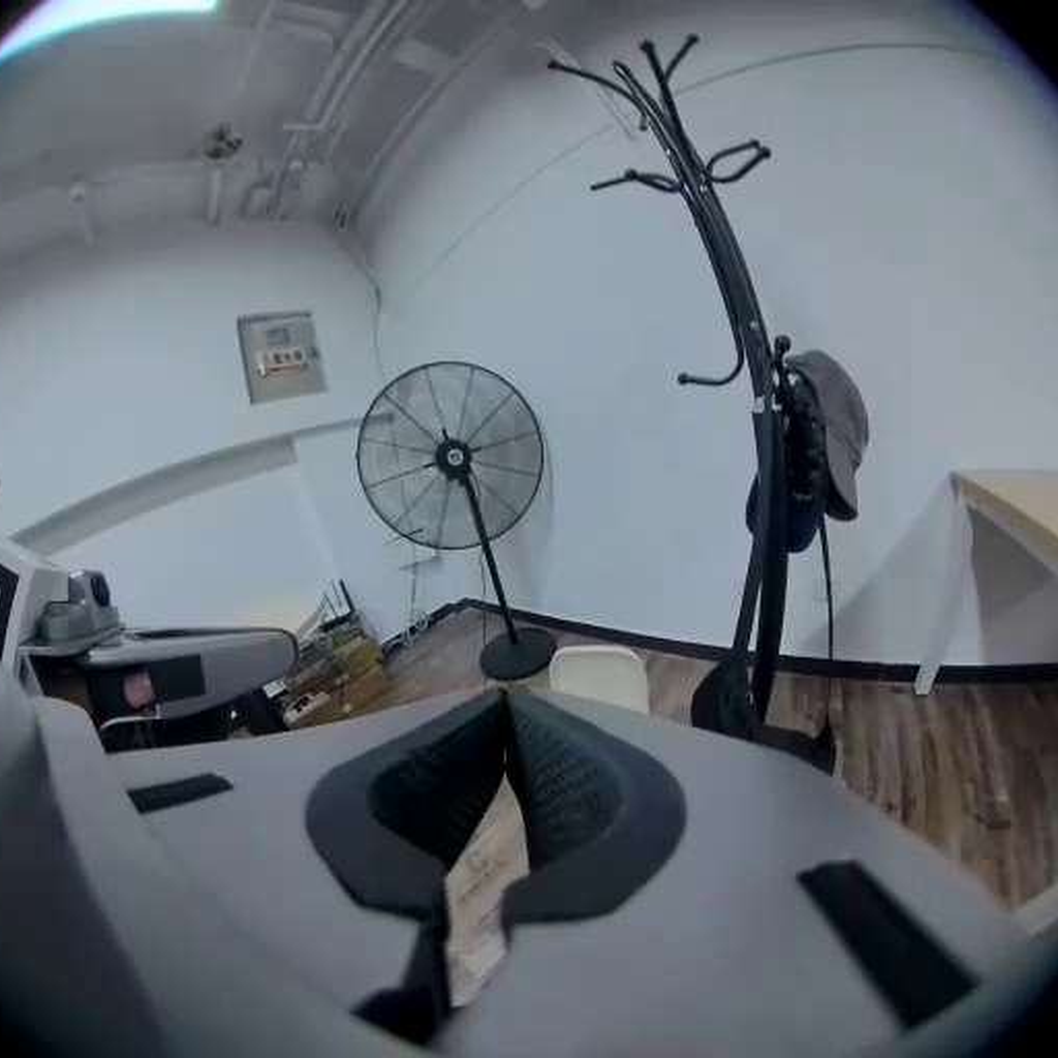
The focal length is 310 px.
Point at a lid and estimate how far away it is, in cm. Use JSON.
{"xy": [600, 674], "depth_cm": 58.2}
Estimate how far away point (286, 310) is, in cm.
158.0
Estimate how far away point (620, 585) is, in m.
1.486
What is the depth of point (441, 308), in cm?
158.8
